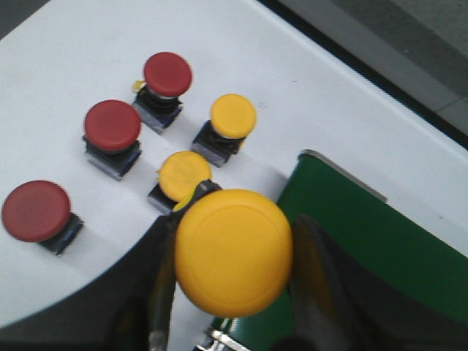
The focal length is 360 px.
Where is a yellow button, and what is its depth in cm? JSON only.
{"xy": [232, 251], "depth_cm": 10.9}
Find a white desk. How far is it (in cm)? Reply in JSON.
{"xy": [66, 51], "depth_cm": 34.1}
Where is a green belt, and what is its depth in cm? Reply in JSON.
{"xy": [381, 257], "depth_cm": 28.4}
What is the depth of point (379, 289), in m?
0.078
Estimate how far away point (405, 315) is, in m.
0.067
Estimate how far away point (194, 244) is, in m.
0.109
